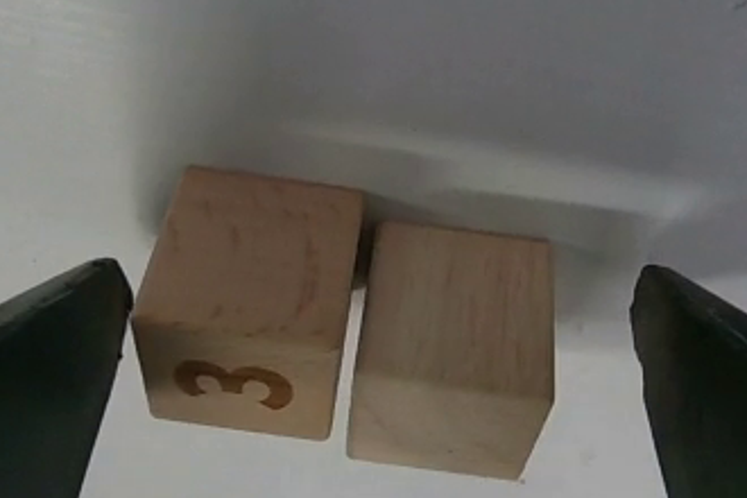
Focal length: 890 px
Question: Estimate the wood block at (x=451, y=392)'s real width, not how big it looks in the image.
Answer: 0.029 m.

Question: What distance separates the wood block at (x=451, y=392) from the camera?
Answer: 0.127 m.

